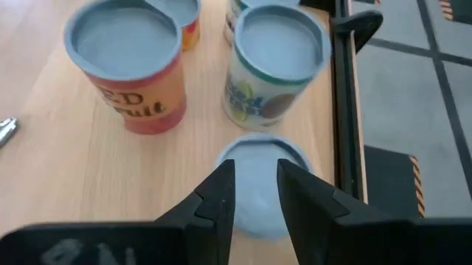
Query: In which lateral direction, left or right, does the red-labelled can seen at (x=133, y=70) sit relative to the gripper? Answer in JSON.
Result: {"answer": "left"}
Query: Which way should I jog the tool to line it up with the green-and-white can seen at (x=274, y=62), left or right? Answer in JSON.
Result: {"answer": "right"}
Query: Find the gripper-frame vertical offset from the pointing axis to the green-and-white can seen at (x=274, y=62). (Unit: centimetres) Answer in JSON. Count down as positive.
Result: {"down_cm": -4.4}
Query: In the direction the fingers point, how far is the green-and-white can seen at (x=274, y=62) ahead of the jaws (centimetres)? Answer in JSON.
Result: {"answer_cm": 6.1}
